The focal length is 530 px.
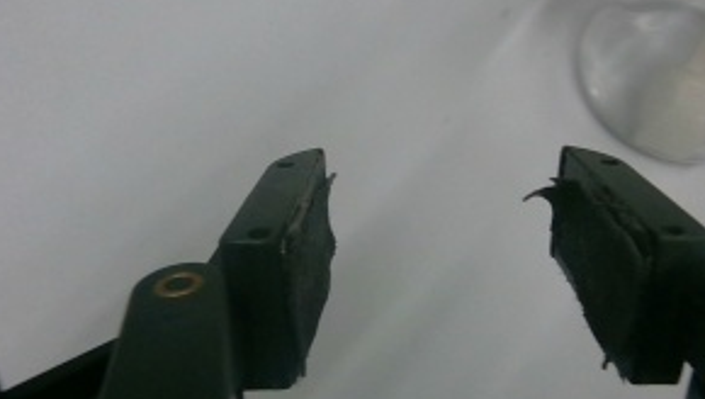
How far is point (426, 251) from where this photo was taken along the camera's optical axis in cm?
17.6

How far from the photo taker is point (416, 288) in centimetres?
17.2

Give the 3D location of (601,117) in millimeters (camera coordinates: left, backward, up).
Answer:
(-96, -193, 31)

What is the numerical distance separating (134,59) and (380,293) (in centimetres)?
11.7

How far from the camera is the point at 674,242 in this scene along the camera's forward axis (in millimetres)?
69

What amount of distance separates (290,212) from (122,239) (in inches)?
4.29

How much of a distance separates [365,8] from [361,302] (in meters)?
0.111

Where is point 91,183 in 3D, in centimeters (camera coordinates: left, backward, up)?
(8.3, -17.8, 0.5)

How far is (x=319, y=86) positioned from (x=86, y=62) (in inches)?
3.13

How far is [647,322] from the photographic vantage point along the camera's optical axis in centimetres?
7.2

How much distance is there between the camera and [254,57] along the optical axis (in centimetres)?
19.4

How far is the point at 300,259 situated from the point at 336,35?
0.136 metres

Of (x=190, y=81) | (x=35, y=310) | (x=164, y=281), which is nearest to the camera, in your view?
(x=164, y=281)

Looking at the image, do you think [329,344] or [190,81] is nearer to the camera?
[329,344]

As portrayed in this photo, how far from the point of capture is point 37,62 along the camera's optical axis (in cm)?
18.9

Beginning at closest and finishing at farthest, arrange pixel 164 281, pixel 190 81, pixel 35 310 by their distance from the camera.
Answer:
pixel 164 281, pixel 35 310, pixel 190 81

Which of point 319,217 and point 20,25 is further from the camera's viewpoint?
point 20,25

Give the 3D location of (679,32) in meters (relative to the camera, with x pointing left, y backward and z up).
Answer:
(-0.137, -0.208, 0.070)

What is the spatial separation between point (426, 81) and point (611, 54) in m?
0.078

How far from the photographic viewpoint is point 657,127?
19.3cm

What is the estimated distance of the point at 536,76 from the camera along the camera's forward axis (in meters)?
0.198

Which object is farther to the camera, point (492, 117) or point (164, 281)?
point (492, 117)

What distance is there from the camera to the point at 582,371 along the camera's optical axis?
16.6 cm
